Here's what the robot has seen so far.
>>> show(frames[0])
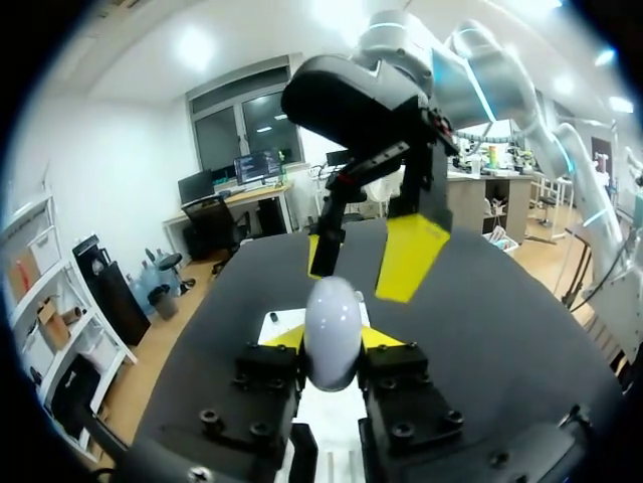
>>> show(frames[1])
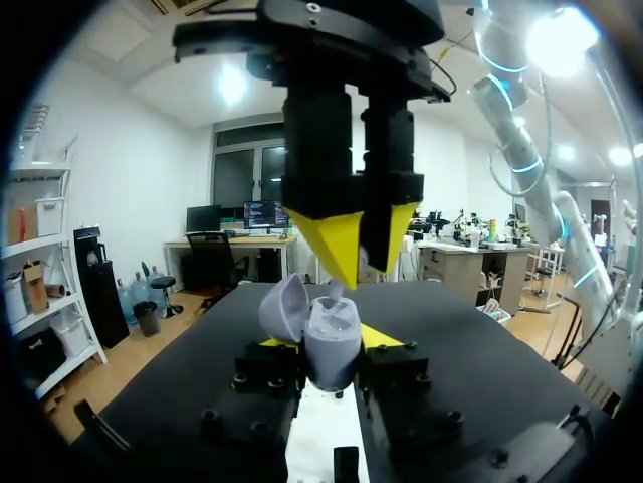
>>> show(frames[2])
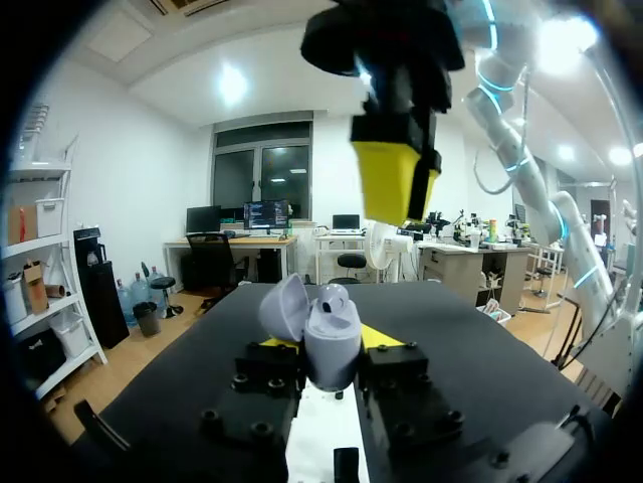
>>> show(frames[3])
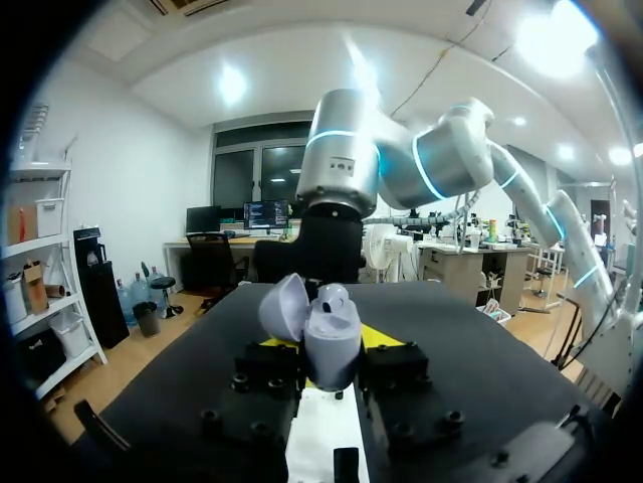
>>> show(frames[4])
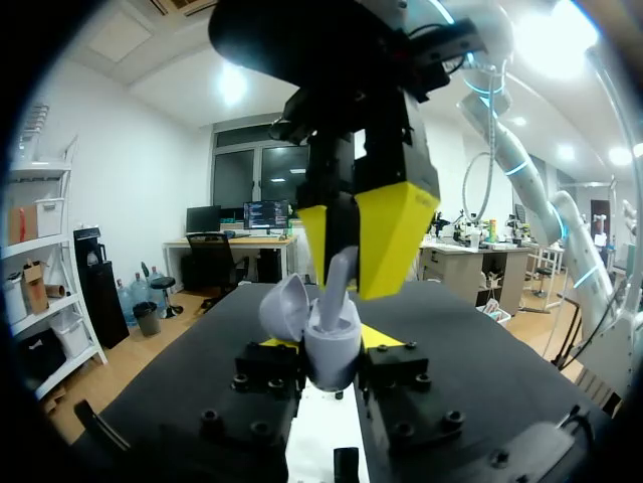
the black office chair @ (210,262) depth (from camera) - 1719 millimetres
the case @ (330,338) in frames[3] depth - 88 millimetres
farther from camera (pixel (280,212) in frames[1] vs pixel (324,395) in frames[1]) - Pixel (280,212) in frames[1]
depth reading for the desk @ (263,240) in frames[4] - 2144 millimetres
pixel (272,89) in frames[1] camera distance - 1939 millimetres
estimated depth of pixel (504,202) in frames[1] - 2448 millimetres
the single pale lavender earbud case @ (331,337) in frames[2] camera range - 81 millimetres
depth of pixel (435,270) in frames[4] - 1526 millimetres
